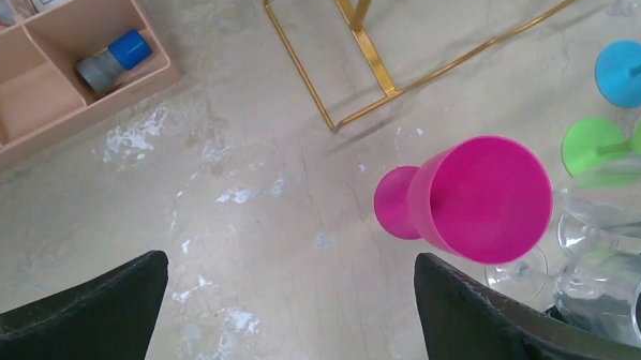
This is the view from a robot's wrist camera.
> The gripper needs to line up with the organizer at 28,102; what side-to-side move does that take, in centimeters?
left: 25.1
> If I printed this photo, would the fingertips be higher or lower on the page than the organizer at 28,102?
lower
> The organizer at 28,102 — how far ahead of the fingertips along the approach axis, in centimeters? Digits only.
23.5
